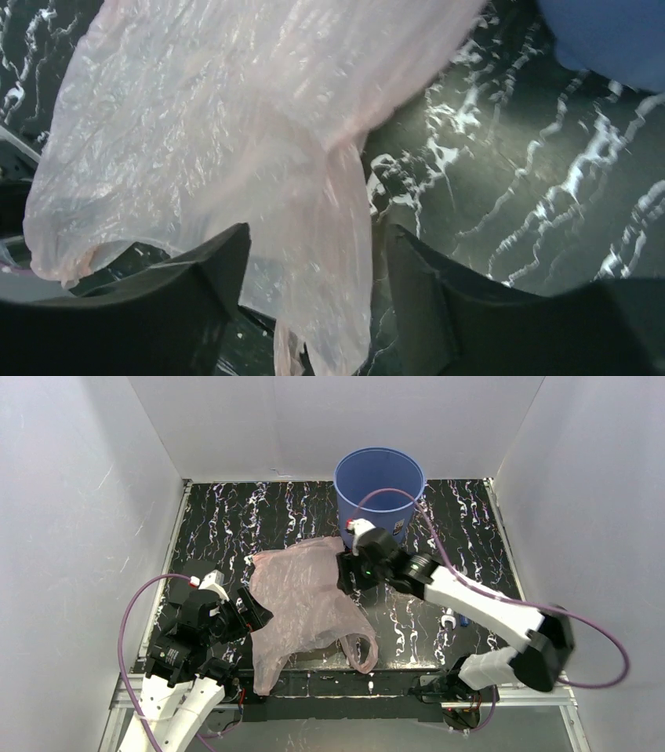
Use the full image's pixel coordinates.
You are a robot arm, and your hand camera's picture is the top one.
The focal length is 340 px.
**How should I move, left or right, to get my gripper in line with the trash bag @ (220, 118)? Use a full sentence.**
Relative to the gripper, the trash bag @ (220, 118) is on the left.

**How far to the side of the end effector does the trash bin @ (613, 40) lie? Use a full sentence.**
Measured left/right from the fingertips, the trash bin @ (613, 40) sits 17.3 cm right.

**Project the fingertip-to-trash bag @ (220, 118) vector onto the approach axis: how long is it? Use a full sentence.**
In the gripper's forward direction, the gap from the tips to the trash bag @ (220, 118) measures 16.3 cm.

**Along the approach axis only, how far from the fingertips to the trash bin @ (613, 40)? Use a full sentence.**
Along where the gripper points, the separation between its tips and the trash bin @ (613, 40) is 11.0 cm.

